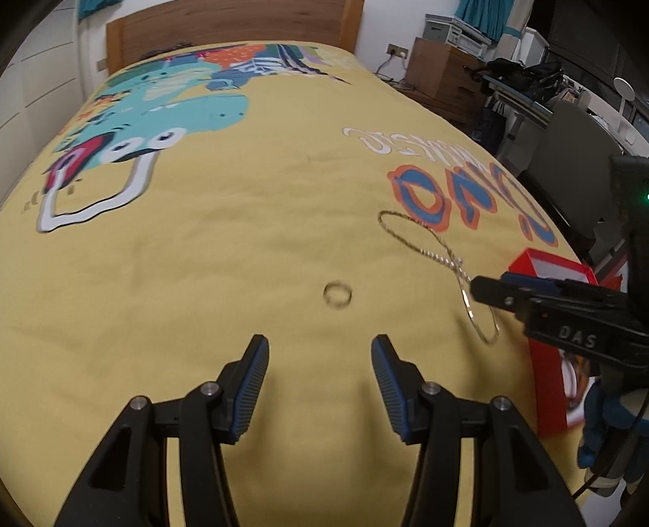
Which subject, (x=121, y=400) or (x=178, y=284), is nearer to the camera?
(x=121, y=400)

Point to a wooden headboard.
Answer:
(234,30)

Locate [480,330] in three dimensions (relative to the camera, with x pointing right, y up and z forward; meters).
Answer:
(0.136, -0.057, 0.184)

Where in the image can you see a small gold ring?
[337,293]

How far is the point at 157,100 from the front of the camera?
466 millimetres

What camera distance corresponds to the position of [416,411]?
0.069 meters

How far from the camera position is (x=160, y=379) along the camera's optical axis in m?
0.128

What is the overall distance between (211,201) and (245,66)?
926 mm

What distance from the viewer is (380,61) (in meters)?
1.326

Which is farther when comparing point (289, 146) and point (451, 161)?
point (451, 161)

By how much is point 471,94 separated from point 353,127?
156.4cm

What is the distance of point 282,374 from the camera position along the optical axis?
0.481 ft

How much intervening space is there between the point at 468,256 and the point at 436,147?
0.896ft

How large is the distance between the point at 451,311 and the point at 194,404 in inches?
7.71

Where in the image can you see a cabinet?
[442, 71]

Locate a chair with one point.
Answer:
(570, 133)

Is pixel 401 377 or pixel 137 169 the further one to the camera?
pixel 137 169

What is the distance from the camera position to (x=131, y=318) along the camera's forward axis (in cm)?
14.7

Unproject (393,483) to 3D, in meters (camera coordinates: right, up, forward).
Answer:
(0.045, -0.137, 0.109)

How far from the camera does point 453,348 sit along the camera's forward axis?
17.1 cm

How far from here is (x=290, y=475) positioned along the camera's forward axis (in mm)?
109
